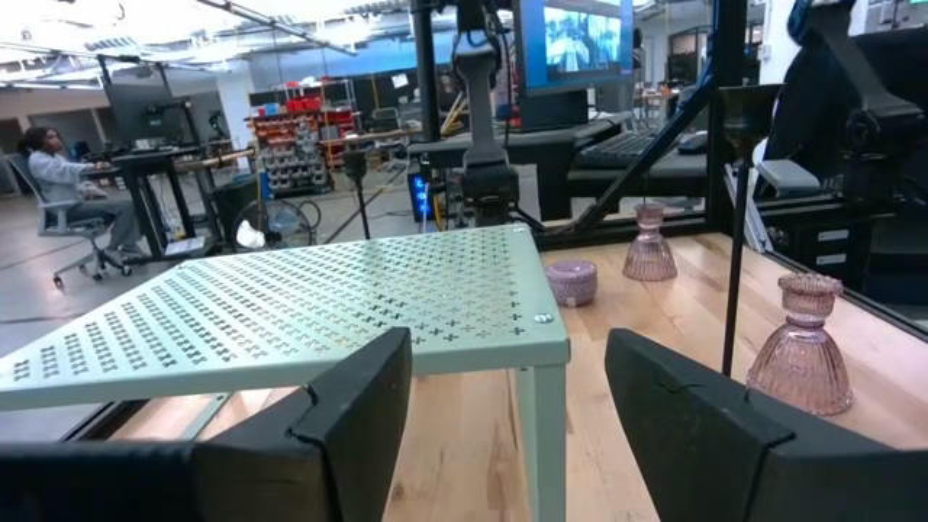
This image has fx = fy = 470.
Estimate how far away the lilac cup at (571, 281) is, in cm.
55.2
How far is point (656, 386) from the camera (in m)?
0.083
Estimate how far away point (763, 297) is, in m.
0.462
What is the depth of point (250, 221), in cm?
320.8
